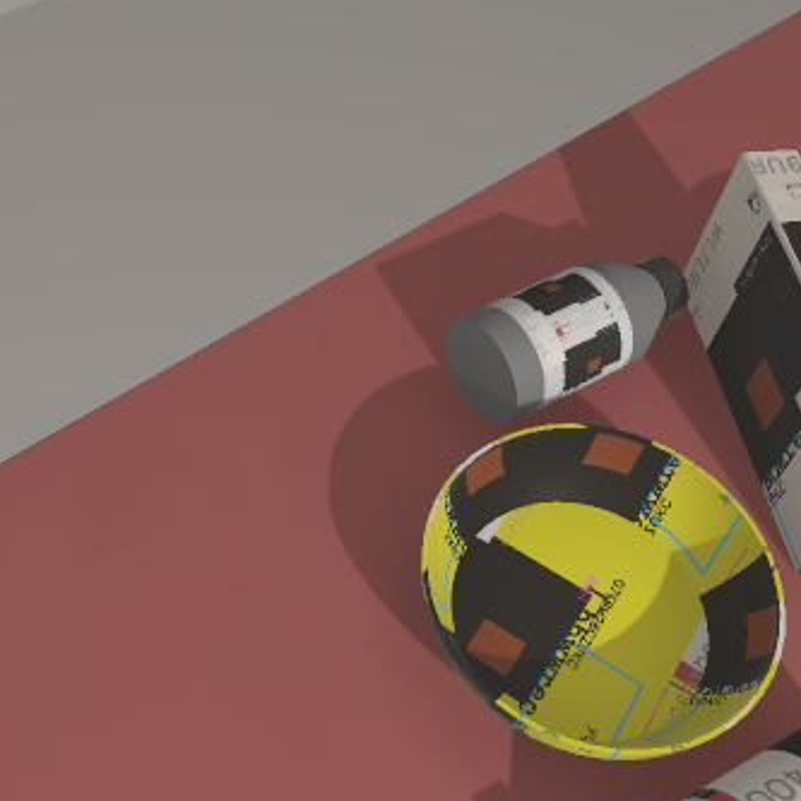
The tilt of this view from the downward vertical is 36°.
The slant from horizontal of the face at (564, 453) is 70°.
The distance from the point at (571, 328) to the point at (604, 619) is 12.4 centimeters.
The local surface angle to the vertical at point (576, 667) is 90°.
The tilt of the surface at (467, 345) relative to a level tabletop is 90°.
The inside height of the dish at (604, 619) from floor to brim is 3.5 centimeters.
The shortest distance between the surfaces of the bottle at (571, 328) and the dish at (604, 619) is 2.0 centimeters.
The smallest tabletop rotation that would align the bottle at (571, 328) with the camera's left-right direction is 34°.
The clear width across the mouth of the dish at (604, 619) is 13.4 centimeters.
